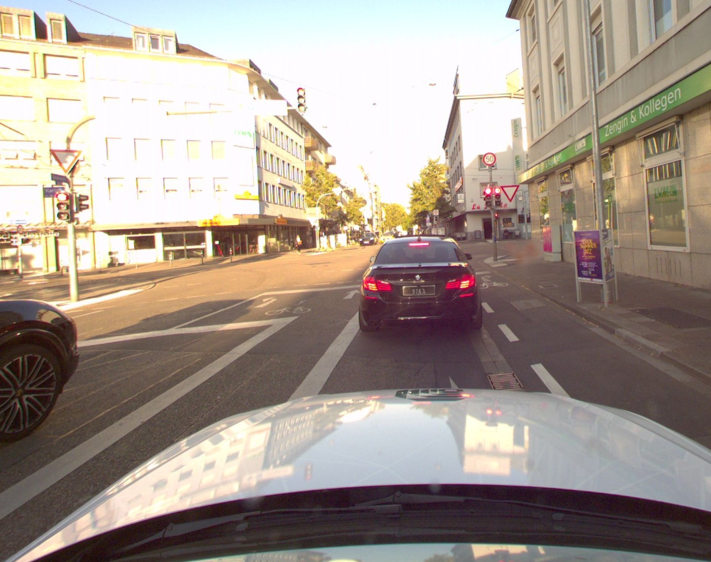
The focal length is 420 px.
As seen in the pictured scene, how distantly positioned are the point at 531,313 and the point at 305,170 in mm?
50509

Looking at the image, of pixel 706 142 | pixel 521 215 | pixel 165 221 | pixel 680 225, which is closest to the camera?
pixel 706 142

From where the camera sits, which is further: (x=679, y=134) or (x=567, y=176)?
(x=567, y=176)

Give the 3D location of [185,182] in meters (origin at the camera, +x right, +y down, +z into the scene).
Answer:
(-13.40, -8.04, 35.75)

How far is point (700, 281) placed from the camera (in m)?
6.79

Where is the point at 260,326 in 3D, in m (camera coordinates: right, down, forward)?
(-1.53, 0.73, 7.57)

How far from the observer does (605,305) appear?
6293 millimetres

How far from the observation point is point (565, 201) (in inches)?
539

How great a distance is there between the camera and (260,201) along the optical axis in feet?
129

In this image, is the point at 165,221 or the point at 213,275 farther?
the point at 165,221

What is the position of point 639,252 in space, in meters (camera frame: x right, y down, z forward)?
(6.61, -0.62, 8.77)

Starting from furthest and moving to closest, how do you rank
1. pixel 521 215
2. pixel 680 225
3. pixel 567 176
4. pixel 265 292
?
pixel 521 215 → pixel 567 176 → pixel 265 292 → pixel 680 225

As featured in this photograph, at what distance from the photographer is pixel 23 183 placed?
3327 centimetres

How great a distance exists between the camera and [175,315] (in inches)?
374

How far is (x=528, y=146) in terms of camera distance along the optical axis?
1725 centimetres

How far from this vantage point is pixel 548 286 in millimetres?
8825

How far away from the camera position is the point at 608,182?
1087cm

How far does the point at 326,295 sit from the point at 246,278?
6977 millimetres

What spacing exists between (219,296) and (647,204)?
10920mm

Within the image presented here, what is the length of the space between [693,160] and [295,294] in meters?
9.39

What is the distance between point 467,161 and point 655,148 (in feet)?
124

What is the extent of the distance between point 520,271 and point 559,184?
3976mm
